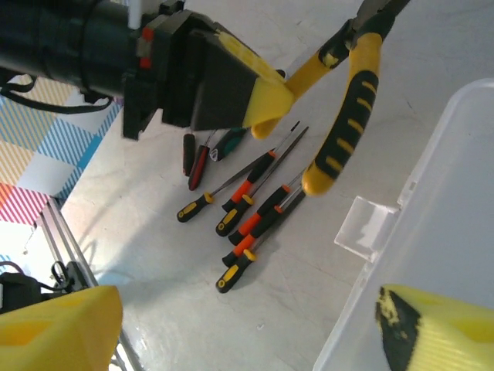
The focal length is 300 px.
distance from fingertips to the handle located at (191,210) (m)	0.337
TCP to the pliers along tool axis (m)	0.089
L/R of the pliers w.r.t. gripper	right
